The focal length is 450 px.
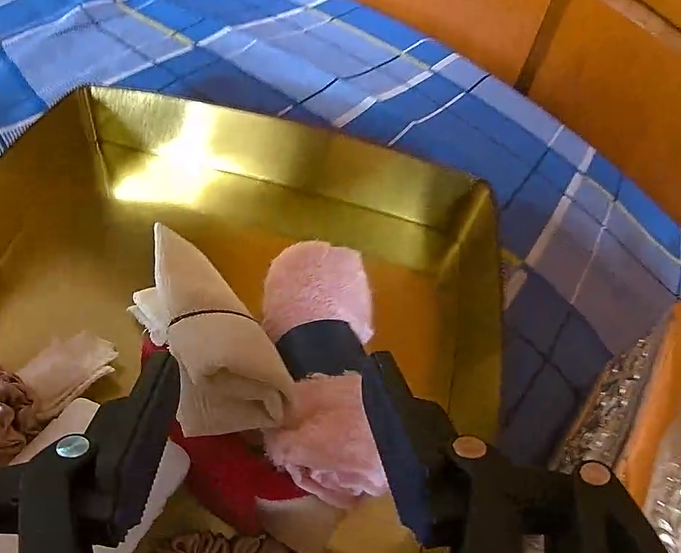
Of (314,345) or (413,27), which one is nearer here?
(314,345)

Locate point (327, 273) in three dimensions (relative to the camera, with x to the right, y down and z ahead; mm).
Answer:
(-6, -1, 211)

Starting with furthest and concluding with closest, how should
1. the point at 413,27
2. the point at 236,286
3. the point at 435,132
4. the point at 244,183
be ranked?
the point at 413,27, the point at 435,132, the point at 244,183, the point at 236,286

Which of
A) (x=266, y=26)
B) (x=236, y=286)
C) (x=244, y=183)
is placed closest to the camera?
(x=236, y=286)

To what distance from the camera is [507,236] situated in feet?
0.96

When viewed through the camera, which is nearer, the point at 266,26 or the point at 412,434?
the point at 412,434

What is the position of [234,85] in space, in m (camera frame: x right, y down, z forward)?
(-0.084, -0.157, 0.335)

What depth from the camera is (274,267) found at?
0.22 m

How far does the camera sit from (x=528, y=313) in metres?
0.26

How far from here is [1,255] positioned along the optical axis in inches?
8.30

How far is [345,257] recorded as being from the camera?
220mm

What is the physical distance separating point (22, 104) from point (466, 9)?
453mm

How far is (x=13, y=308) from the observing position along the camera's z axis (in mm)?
198

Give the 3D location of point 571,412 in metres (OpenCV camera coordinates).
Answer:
(0.138, 0.081, 0.230)

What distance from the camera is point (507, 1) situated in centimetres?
37.5

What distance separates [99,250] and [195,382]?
136 mm

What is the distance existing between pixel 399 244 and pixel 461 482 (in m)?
0.21

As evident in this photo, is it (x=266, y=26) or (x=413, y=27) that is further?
(x=413, y=27)

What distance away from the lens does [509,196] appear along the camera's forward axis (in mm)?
318

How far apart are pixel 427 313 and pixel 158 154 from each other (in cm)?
20.3

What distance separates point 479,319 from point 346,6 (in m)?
0.42

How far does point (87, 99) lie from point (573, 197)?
378 mm

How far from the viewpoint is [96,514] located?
0.06m
